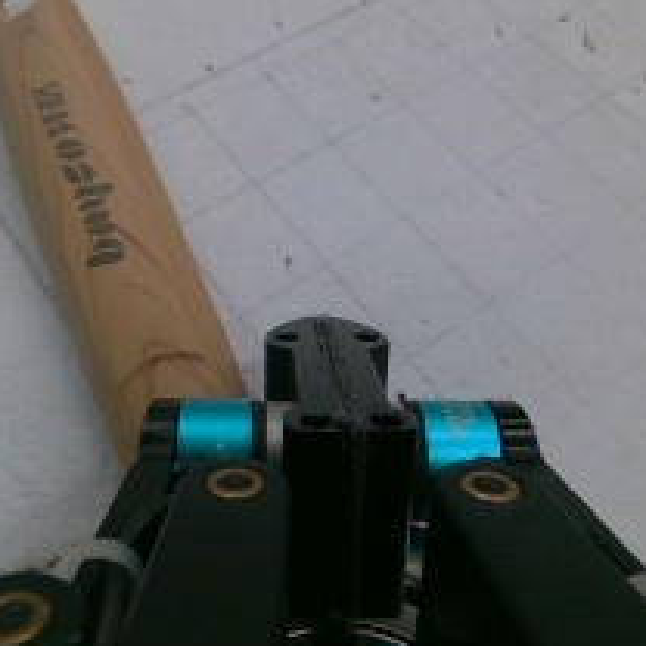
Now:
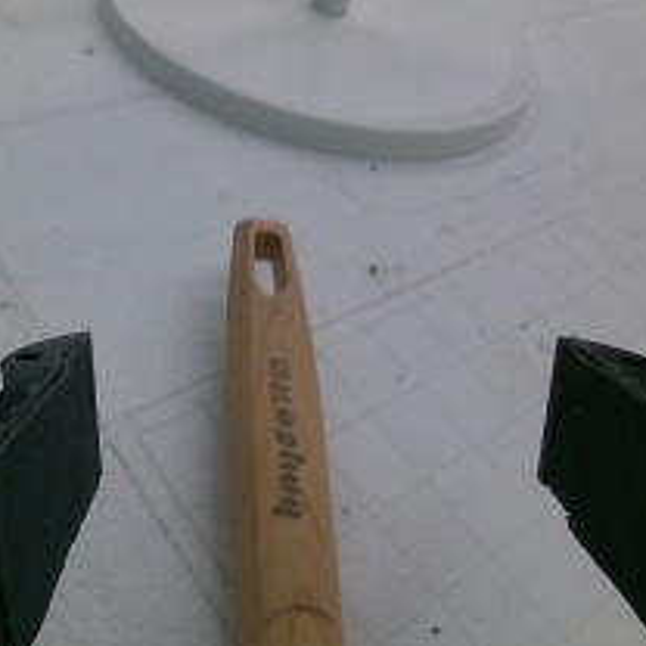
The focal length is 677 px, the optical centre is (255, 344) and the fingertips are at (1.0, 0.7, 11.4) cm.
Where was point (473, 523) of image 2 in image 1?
[466, 265]
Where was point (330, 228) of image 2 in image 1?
out of view
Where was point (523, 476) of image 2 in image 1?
[543, 204]
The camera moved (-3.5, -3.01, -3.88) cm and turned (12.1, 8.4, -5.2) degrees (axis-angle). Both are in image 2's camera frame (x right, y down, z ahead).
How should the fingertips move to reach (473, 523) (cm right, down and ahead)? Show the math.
Same point in image 1: (466, 265)
Lens distortion: small
Corrected for the turn = (466, 265) rotated by (-12.1, -8.4, 5.2) degrees = (361, 423)
Shift in x = 361 − 473 = -112 px
Pixels from centre = 361 − 255 = 106 px
Depth = (focal length × move right − pixels from centre × move ahead) / shift = (677 × (-3.5) − 106 × (-3.88)) / (-112) = (-2369.5 − (-411.28)) / (-112) = -1958.22 / (-112) = 17.5 cm
Right of the camera = (x − centre x) × depth / focal length = (473 − 255) × 17.5 / 677 = 5.6 cm
Down from the camera = (y − centre y) × depth / focal length = (523 − 344) × 17.5 / 677 = 4.6 cm
Offset = (right, down, depth) − fingertips = (5.6, 4.6, 17.5) − (1.0, 0.7, 11.4) = (4.6, 3.9, 6.1) cm
Would closing now pinch that exact spot? no
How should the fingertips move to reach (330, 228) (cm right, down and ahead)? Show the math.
Same point in image 1: out of view, so can't triangulate
Estimated depth ≈ 23.7 cm
Right of the camera = (x − centre x) × depth / focal length = (330 − 255) × 23.7 / 677 = 2.6 cm
Down from the camera = (y − centre y) × depth / focal length = (228 − 344) × 23.7 / 677 = -4.1 cm
Offset = (right, down, depth) − fingertips = (2.6, -4.1, 23.7) − (1.0, 0.7, 11.4) = (1.6, -4.8, 12.3) cm
Would closing now pinch that exact spot? no
